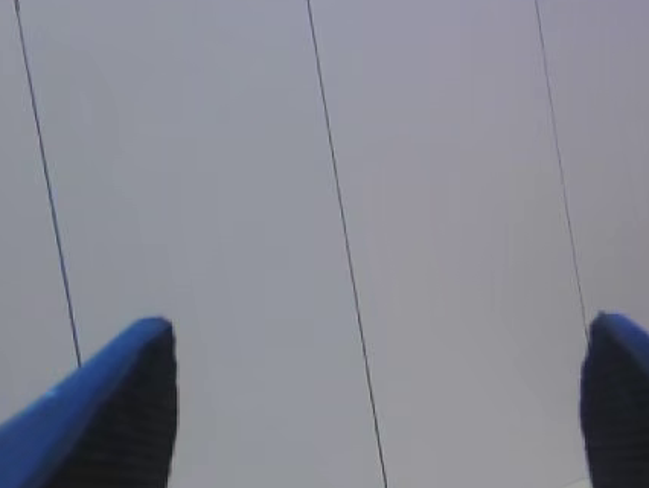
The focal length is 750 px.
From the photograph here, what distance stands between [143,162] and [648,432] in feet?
3.283

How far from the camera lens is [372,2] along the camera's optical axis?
1.119m

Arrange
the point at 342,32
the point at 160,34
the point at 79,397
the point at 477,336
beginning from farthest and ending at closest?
1. the point at 477,336
2. the point at 342,32
3. the point at 160,34
4. the point at 79,397

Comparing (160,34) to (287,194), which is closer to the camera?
(160,34)

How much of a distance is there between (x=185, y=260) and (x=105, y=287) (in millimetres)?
110

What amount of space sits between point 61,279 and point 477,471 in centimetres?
71.2

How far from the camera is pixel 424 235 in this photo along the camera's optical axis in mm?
1184

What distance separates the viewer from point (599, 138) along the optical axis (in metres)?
1.263

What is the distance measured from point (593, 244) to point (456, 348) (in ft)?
1.005

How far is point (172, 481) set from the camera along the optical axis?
3.627 feet

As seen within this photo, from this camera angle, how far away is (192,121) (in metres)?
1.058

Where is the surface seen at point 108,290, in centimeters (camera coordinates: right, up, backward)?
(-29.2, -6.1, -105.0)

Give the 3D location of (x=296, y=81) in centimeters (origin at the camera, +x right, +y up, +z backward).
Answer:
(-4.2, 24.0, -109.6)

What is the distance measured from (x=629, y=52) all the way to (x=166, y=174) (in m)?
0.816

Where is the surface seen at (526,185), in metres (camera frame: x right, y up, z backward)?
(0.336, 0.097, -1.230)

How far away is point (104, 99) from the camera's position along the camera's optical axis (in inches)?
40.13

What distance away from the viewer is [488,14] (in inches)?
46.43

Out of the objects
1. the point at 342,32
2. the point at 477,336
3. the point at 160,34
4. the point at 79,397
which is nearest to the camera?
the point at 79,397

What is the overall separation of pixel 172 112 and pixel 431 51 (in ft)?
1.359

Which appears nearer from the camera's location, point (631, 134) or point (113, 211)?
point (113, 211)

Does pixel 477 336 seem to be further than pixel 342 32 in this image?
Yes

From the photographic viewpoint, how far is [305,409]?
115.3 cm

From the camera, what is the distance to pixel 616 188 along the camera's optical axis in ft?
4.205
